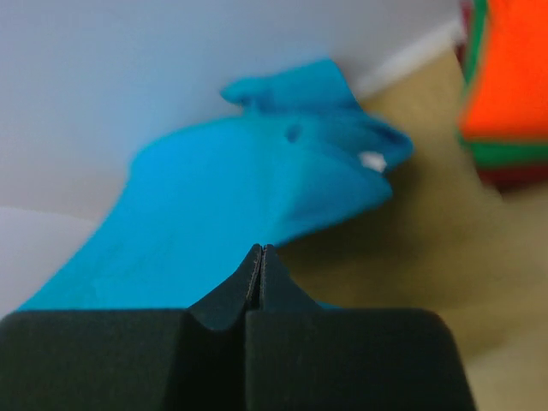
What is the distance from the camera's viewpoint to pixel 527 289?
1.088 feet

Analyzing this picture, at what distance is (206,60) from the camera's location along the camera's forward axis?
0.441m

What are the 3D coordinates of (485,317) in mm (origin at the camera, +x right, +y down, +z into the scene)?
(222, 116, 352)

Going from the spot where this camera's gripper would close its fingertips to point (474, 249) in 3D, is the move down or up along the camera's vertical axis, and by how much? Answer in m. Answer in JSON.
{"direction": "down", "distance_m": 0.028}

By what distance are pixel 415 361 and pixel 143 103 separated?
552mm

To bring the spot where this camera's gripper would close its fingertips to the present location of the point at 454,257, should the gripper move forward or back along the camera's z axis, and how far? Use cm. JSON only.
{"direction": "forward", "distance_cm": 23.9}

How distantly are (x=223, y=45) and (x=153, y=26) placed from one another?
0.277ft

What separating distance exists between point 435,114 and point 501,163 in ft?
0.521

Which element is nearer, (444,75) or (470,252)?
(470,252)

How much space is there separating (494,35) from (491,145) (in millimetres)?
108

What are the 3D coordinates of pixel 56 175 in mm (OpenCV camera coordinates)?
(-452, -65, 686)

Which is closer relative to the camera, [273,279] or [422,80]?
[273,279]

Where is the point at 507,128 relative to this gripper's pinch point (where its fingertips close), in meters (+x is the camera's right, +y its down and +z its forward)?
(0.207, -0.089, 0.141)

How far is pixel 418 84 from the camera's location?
476 millimetres

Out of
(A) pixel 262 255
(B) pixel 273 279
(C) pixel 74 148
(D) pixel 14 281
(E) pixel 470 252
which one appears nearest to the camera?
(B) pixel 273 279

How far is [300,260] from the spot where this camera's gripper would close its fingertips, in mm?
413

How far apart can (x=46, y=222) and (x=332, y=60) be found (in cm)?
80.6

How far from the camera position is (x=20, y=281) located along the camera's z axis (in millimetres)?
772

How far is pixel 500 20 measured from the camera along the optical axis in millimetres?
316

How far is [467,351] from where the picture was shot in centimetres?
35.6

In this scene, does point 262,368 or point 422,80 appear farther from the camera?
point 422,80

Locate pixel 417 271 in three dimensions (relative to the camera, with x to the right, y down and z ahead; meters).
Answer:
(0.175, 0.080, 0.415)

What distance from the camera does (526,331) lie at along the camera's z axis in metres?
0.325

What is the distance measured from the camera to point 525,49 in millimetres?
293

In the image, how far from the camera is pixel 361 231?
484 millimetres

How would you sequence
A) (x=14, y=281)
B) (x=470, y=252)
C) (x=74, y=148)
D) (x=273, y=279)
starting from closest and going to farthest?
1. (x=273, y=279)
2. (x=470, y=252)
3. (x=74, y=148)
4. (x=14, y=281)

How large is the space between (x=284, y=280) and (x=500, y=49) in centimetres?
33.6
